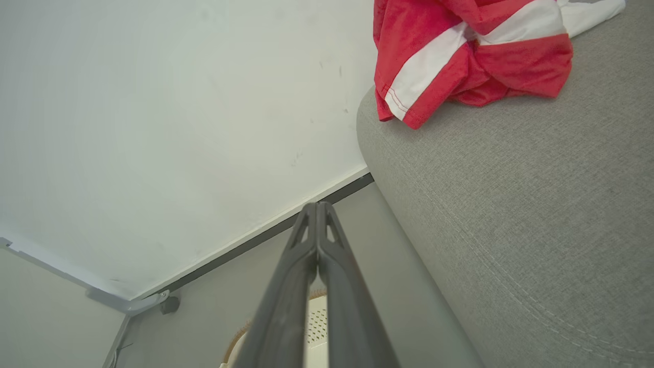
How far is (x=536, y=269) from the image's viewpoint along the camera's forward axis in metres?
0.167

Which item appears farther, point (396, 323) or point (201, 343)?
point (201, 343)

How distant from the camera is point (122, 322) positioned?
873 millimetres

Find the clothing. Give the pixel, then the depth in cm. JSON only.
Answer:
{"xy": [459, 51], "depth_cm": 23.5}

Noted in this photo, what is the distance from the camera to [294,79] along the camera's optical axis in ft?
1.926

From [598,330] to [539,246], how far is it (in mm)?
58

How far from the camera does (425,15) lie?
25.3 centimetres

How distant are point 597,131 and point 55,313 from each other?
1.241 meters

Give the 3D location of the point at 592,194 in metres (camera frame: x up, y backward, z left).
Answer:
(0.005, -0.159, -0.181)

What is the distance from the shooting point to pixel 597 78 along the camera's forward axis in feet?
0.643

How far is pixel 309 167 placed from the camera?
0.737 meters

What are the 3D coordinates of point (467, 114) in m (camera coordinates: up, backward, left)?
(0.096, -0.267, -0.153)

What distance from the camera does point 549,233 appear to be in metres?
0.167

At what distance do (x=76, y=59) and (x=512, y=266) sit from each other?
81.2 cm

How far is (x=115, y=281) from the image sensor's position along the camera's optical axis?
2.947ft

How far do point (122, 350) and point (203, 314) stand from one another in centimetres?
43.3

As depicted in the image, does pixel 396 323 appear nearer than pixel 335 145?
Yes
